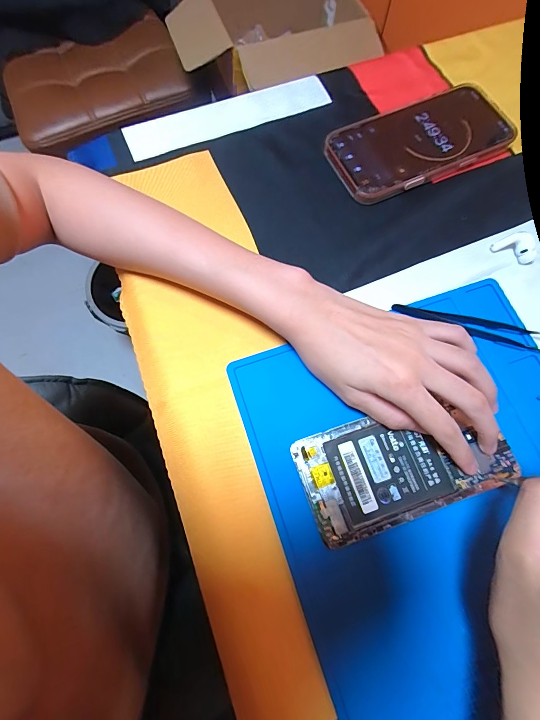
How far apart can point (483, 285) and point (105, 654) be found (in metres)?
0.459

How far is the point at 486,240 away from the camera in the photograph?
291 mm

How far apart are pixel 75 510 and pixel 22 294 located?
45.12 inches

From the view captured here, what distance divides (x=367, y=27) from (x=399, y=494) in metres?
0.862

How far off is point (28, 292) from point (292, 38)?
104.6cm

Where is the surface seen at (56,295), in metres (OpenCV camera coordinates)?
(-0.731, -0.220, 1.168)

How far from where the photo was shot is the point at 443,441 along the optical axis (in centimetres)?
20.9

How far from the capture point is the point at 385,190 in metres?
0.295

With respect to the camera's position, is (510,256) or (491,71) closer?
(510,256)

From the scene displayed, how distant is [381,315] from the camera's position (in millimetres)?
235

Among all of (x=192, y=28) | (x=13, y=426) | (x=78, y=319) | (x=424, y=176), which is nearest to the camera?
(x=13, y=426)

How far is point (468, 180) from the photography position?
31.6cm

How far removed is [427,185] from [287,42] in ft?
1.882

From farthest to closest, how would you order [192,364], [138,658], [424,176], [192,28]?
1. [192,28]
2. [138,658]
3. [424,176]
4. [192,364]

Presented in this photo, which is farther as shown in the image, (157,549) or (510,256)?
(157,549)

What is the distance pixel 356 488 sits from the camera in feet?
0.745

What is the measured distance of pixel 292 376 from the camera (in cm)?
25.6

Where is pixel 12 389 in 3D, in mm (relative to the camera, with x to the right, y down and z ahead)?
(-150, 17, 199)

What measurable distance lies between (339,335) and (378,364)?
0.031 m

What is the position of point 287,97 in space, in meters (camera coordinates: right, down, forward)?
(0.018, -0.268, 0.349)

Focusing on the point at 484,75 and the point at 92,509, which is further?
the point at 484,75

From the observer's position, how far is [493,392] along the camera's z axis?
0.218m

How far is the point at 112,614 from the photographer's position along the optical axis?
1.030 feet
